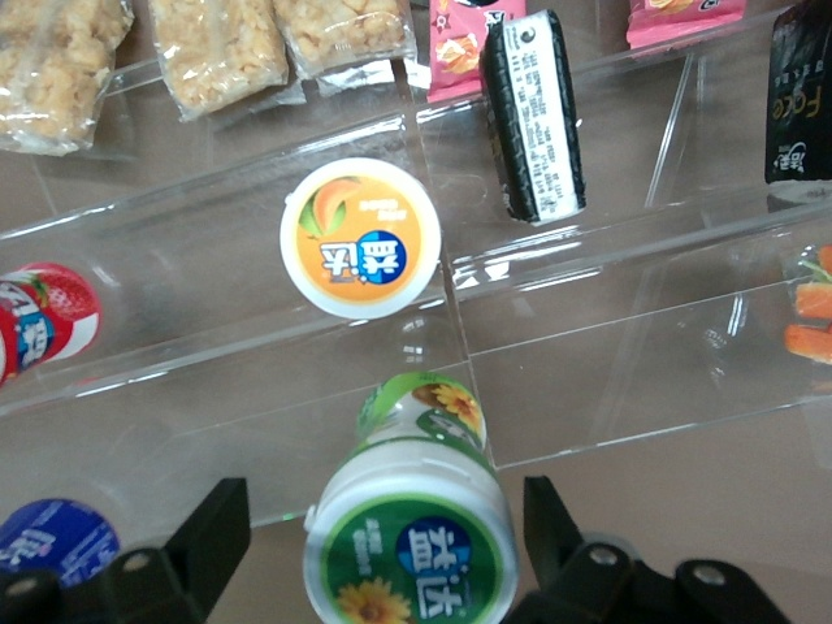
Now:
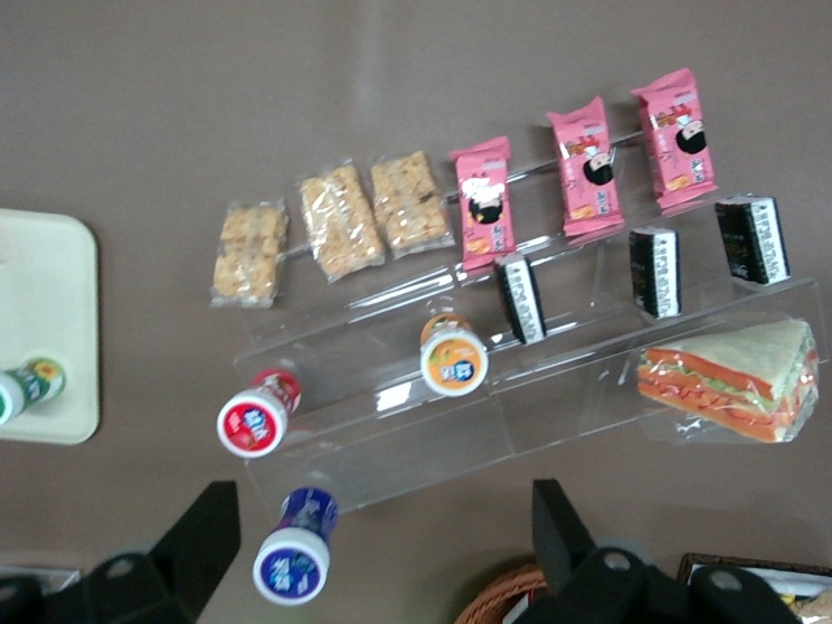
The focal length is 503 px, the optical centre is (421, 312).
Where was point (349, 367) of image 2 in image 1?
[235, 291]
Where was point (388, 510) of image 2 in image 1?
[294, 530]
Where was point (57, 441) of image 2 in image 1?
out of view
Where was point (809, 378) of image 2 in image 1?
out of view
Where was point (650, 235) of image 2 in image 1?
out of view
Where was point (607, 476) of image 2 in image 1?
[654, 506]
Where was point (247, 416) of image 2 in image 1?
out of view
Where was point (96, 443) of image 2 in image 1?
out of view
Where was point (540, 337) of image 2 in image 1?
[570, 207]
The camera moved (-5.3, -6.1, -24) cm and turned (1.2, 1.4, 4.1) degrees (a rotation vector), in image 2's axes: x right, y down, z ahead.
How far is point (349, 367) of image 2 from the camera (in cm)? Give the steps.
In image 1: (235, 291)
Lens distortion: small
Corrected for the turn = (235, 291) rotated by (-1.2, -1.4, -4.1) degrees = (220, 315)
Shift in x = 220 − 349 = -129 px
Pixels from centre = 220 − 421 = -201 px
Depth = (focal length × move right − pixels from centre × move ahead) ÷ shift = (503 × (-5.3) − (-201) × (-24)) ÷ (-129) = (-2665.9 − 4824) ÷ (-129) = -7489.9 ÷ (-129) = 58.1 cm
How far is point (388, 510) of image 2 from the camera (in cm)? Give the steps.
In image 1: (294, 530)
Lens distortion: small
Corrected for the turn = (294, 530) rotated by (-1.2, -1.4, -4.1) degrees = (296, 553)
Shift in x = 296 − 388 = -92 px
Pixels from centre = 296 − 421 = -125 px
Depth = (focal length × move right − pixels from centre × move ahead) ÷ shift = (503 × (-5.3) − (-125) × (-24)) ÷ (-92) = (-2665.9 − 3000) ÷ (-92) = -5665.9 ÷ (-92) = 61.6 cm
